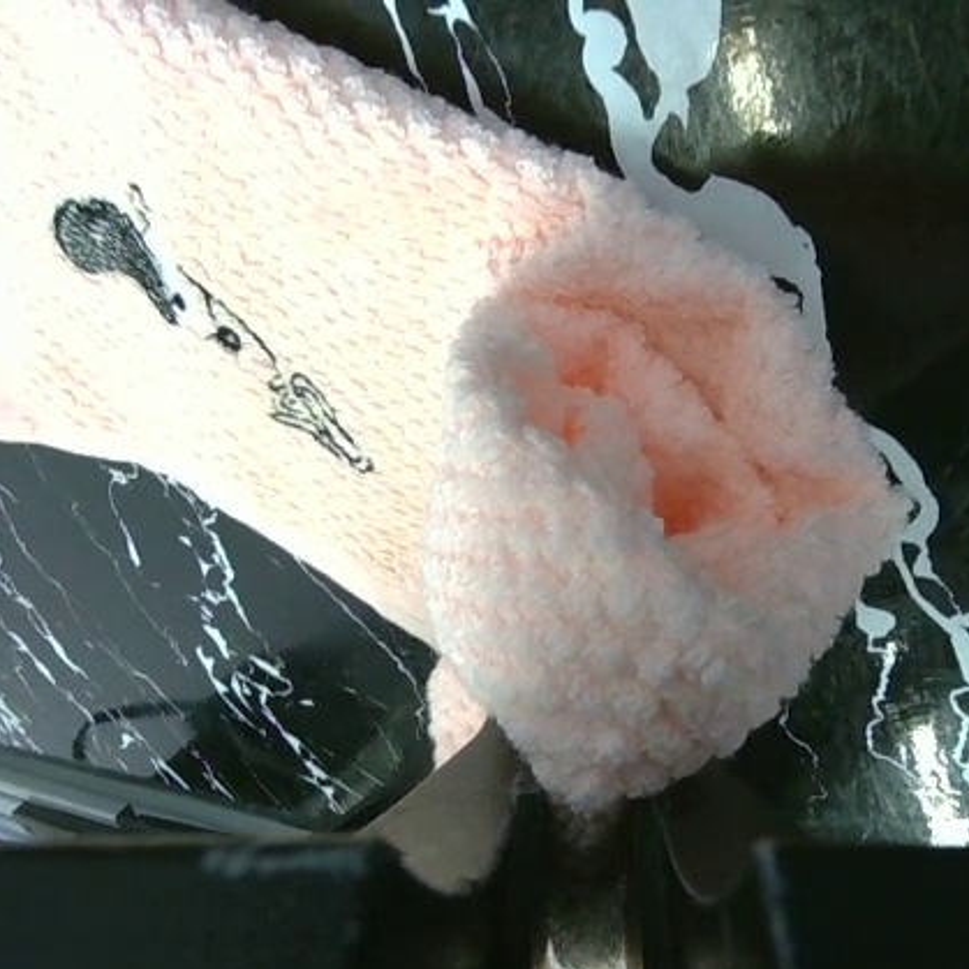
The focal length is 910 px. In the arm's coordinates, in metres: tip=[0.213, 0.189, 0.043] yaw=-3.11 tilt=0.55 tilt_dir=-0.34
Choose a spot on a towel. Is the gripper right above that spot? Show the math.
Towel: pixel (237, 264)
Spot straight below the gripper: (679, 566)
Error right in the image ≈ -0.091 m
Error up in the image ≈ 0.047 m
Image right, in the arm's axes = (cos(yaw), sin(yaw)) = (cos(-3.11), sin(-3.11)) = (-1.000, -0.032)
Image up, in the arm's axes = (-sin(yaw), cos(yaw)) = (0.032, -1.000)
Move = error right × image right + error up × image up = -0.091 × (-1.000, -0.032) + 0.047 × (0.032, -1.000) = (0.093, -0.044) m
Goal = tip + move = (0.213, 0.189) + (0.093, -0.044) = (0.306, 0.145) m
Distance to move = √(0.093² + (-0.044)²) = 0.103 m
Lined up (within 0.02 m)? 0.103 ≥ 0.02, so no
